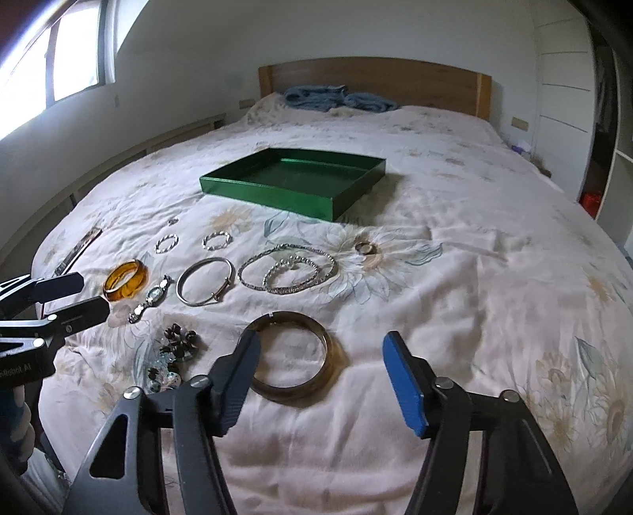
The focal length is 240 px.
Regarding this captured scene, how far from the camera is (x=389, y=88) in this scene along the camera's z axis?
1.352 metres

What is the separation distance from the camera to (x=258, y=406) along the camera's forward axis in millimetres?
145

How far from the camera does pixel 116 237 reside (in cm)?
34.1

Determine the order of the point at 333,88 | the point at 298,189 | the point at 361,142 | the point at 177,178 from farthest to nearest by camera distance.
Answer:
1. the point at 333,88
2. the point at 361,142
3. the point at 177,178
4. the point at 298,189

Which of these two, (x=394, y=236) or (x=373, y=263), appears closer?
(x=373, y=263)

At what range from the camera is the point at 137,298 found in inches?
8.93

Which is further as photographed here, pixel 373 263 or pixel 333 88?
pixel 333 88

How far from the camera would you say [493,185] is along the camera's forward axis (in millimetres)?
416

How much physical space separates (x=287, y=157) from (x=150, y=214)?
1.097 feet

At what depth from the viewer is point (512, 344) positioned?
0.158 meters

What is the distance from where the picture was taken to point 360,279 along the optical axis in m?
0.229

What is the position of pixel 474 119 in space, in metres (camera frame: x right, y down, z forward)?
(1.002, -0.987, 1.138)

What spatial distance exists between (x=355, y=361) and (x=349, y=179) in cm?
35.0

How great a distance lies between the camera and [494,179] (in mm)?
447

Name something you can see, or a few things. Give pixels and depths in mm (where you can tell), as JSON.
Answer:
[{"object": "empty green tray", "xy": [273, 200], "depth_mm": 339}, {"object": "amber bangle", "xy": [126, 279]}, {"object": "dark brown bangle", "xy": [292, 366]}, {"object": "wristwatch", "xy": [152, 297], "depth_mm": 226}, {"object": "thin silver bangle", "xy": [203, 280]}, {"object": "beaded bracelet", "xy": [176, 344]}]

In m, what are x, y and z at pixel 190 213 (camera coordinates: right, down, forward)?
(-0.222, -0.096, 0.363)

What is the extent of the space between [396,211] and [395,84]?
1658 millimetres

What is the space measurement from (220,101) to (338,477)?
8.396 feet
